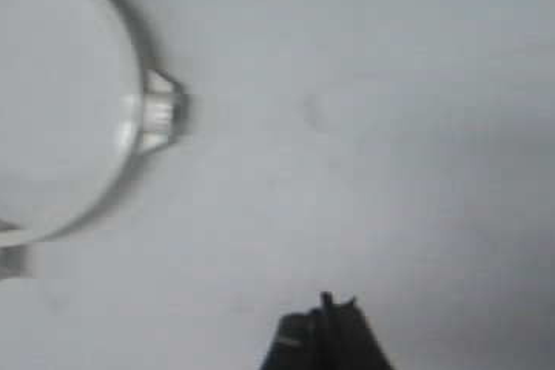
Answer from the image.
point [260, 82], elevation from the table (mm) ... 0
